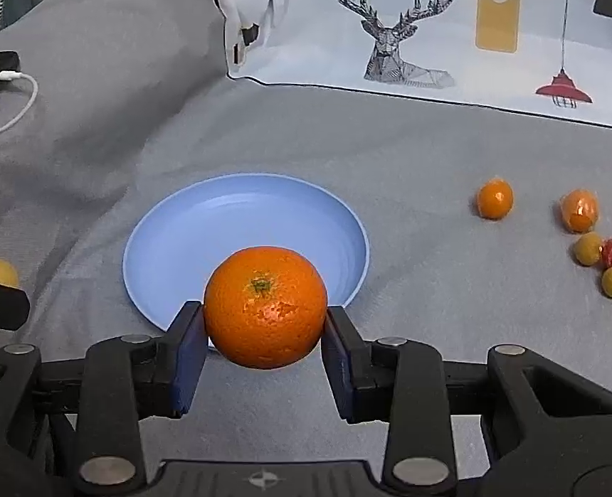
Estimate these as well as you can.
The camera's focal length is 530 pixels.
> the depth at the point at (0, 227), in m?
0.367 meters
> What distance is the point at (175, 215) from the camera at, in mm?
474 millimeters
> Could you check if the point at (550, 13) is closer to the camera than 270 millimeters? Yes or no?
no
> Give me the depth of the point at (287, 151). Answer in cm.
57.3 centimeters
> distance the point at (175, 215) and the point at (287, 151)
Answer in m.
0.160 meters
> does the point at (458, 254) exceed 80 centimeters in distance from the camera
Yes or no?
no
